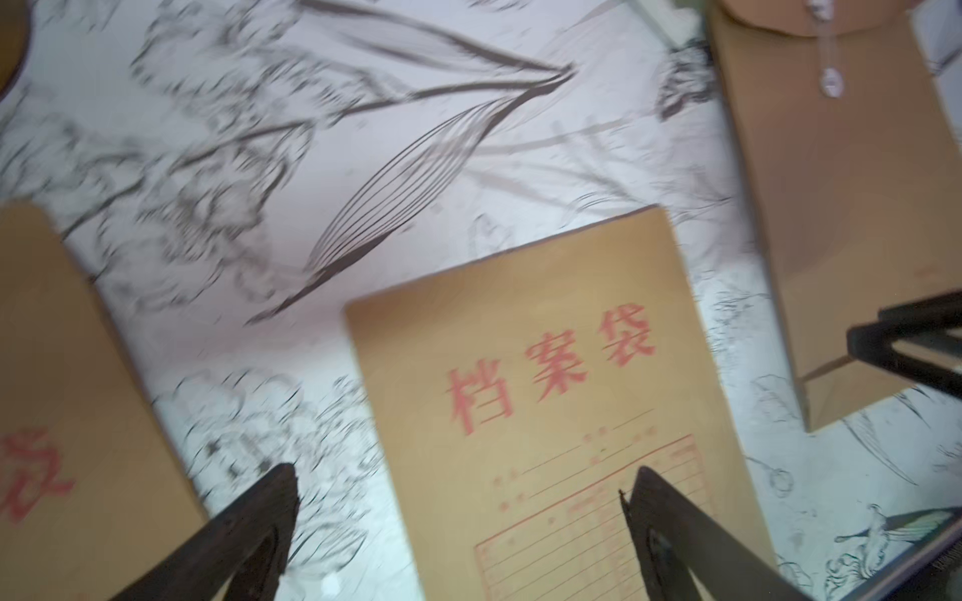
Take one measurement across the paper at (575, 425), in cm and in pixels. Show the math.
Physical size ≈ 23.9 cm
Edges: (394, 481), (717, 382)
Size in pixels = sqrt((717 - 394)^2 + (481 - 382)^2) = 338 px
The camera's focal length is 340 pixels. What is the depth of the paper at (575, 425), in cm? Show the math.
Distance from the camera = focal length * physical size / size in pixels = 340 * 23.9 / 338 = 24.0 cm
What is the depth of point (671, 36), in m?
0.265
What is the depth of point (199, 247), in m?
0.190
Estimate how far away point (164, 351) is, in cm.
18.3
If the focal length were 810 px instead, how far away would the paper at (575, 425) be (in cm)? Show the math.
Distance from the camera = focal length * physical size / size in pixels = 810 * 23.9 / 338 = 57.3 cm
